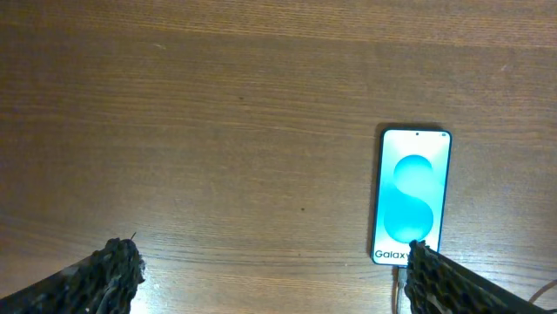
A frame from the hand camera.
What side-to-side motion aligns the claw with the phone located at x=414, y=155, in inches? 5.9 inches to the right.
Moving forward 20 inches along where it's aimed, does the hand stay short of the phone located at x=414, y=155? No.
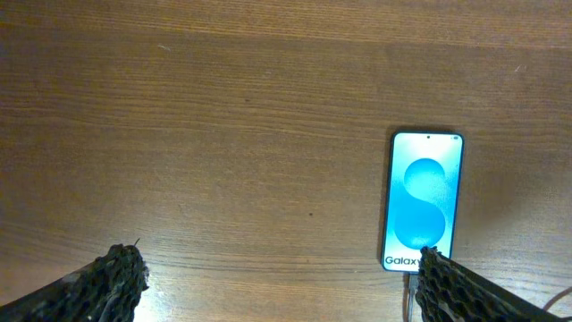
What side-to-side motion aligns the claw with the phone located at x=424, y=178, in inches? 5.9 inches to the right.
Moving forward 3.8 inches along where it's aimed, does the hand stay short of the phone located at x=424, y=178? Yes.
